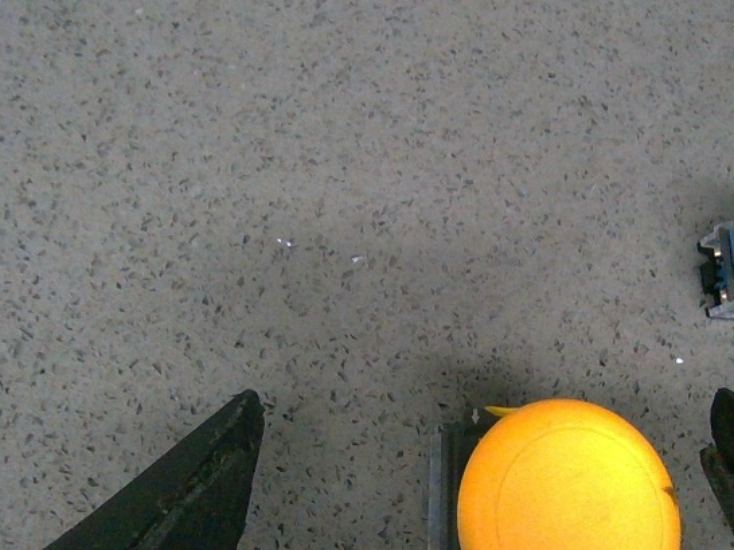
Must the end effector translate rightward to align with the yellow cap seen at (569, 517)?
yes
